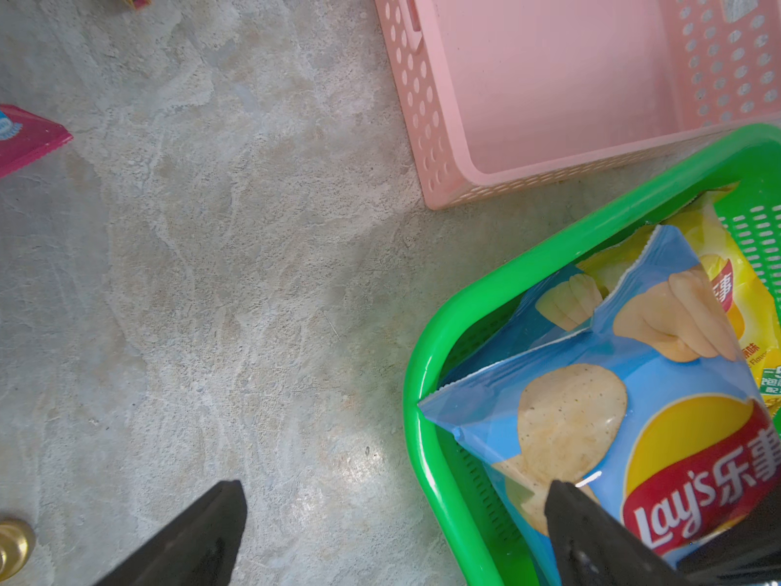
The pink basket at column 544, row 90 won't move. To reach it, does the green basket at column 775, row 216 go up or down in the image?
[A] up
[B] down
Answer: [A] up
From the camera's point of view, does the magenta bag at column 10, row 131 need to move closer or farther to get to the pink basket at column 544, row 90?
[A] closer
[B] farther
Answer: [B] farther
If the robot picked up the magenta bag at column 10, row 131, which horizontal direction would it need to carry it to reach the green basket at column 775, row 216?
[A] right
[B] left
Answer: [A] right
As seen from the wrist camera, should the pink basket at column 544, row 90 be pushed left or right so that it lines up with the gripper?
[A] right
[B] left
Answer: [B] left
compared to the green basket at column 775, row 216, is the magenta bag at column 10, row 131 farther from or closer to the camera?
[A] closer
[B] farther
Answer: [A] closer
